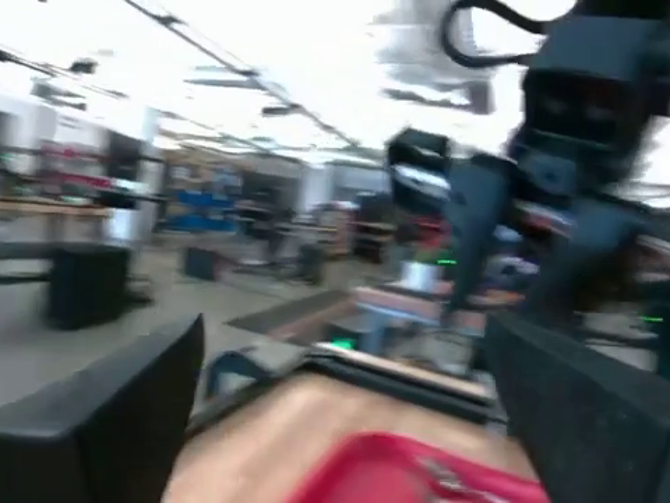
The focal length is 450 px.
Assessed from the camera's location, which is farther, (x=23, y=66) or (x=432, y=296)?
(x=23, y=66)

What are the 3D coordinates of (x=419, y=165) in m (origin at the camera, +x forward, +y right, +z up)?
(0.265, 0.048, 0.050)

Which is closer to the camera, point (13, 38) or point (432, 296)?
point (432, 296)

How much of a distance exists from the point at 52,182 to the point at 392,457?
4.062 metres

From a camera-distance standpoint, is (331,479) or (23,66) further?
(23,66)

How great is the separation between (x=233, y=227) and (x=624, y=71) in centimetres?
534.9

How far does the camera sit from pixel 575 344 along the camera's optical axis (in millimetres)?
89

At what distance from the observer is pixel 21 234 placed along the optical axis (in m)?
3.420

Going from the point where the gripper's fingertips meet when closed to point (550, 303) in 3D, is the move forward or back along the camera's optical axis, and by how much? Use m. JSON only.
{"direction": "forward", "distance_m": 0.091}

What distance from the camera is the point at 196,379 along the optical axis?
97 millimetres

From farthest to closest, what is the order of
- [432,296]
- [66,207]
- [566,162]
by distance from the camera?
[66,207] → [432,296] → [566,162]

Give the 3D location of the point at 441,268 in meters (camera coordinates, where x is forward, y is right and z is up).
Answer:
(1.907, 0.441, -0.073)

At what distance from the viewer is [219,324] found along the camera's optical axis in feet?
11.788

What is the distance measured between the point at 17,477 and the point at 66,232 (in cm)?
432.1

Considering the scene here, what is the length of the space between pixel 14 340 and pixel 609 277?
3.505 m

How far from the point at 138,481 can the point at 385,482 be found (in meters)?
0.450

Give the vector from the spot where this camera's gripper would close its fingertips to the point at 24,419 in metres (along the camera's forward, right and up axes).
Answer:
(-0.054, -0.044, -0.002)

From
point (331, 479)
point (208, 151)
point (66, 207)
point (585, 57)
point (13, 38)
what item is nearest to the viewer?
point (585, 57)

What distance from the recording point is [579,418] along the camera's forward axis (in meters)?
0.077

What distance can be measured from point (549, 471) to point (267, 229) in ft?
17.623

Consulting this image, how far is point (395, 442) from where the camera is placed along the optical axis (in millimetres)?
520

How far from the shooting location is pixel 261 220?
5.360 m

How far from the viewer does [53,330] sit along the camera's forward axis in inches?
122.91

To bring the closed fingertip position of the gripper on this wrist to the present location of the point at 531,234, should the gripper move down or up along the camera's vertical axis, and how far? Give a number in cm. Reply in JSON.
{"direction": "up", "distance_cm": 2.9}

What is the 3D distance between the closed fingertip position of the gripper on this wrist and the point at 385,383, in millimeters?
657

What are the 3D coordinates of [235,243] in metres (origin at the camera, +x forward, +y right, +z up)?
(5.389, -1.203, 0.092)

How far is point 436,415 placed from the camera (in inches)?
26.86
